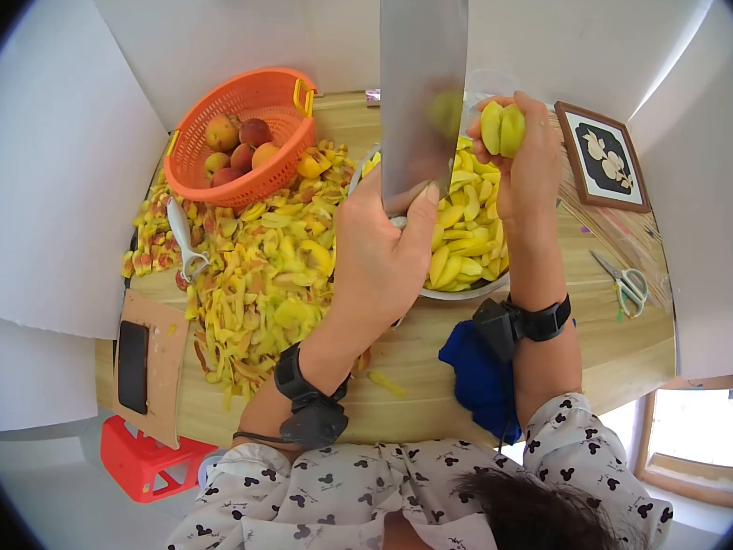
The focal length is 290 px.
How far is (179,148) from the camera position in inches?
15.44

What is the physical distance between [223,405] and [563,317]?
45.3cm

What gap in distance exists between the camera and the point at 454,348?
0.359 meters

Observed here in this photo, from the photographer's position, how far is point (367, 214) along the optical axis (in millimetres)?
171

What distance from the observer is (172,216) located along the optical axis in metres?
0.379

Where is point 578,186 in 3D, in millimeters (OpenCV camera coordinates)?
(383, -159, 396)

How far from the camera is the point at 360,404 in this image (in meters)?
0.356

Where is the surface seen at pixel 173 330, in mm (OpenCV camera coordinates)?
(-316, 91, 384)

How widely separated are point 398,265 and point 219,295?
0.291 metres

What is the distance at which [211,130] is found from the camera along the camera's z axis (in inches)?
15.84

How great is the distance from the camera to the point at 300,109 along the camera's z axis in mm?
332

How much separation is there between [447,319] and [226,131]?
47.3 cm

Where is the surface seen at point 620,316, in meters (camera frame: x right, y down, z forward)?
(0.453, 0.078, 0.357)

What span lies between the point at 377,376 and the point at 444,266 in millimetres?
168

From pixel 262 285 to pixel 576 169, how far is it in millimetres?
548

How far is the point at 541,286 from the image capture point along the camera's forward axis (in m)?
0.217

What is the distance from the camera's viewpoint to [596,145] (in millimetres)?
392
